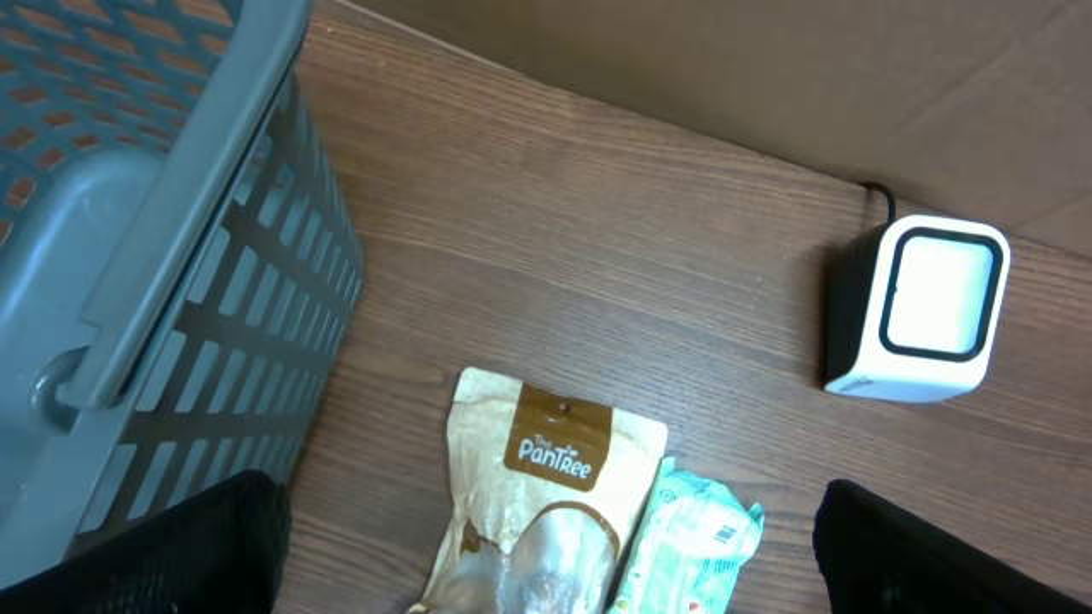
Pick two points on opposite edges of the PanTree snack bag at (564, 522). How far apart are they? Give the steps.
True span ≈ 12.2 cm
Edges: (452, 492), (627, 539)
Apparent span = √((627 − 452)² + (539 − 492)²) = 181 px
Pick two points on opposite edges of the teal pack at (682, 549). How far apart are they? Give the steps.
True span ≈ 7.5 cm
Edges: (638, 533), (739, 570)
Apparent span = √((739 − 638)² + (570 − 533)²) = 108 px
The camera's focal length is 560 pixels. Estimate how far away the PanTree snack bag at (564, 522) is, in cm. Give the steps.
Depth = focal length × true span ÷ apparent span = 560 × 12.2 ÷ 181 = 37.7 cm
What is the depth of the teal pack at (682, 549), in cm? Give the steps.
Depth = focal length × true span ÷ apparent span = 560 × 7.5 ÷ 108 = 38.9 cm
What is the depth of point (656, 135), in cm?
46.0
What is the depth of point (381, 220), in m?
0.43
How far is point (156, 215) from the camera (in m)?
0.15
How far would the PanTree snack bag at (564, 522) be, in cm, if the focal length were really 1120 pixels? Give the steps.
Depth = focal length × true span ÷ apparent span = 1120 × 12.2 ÷ 181 = 75.5 cm
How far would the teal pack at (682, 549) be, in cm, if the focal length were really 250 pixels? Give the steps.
Depth = focal length × true span ÷ apparent span = 250 × 7.5 ÷ 108 = 17.4 cm
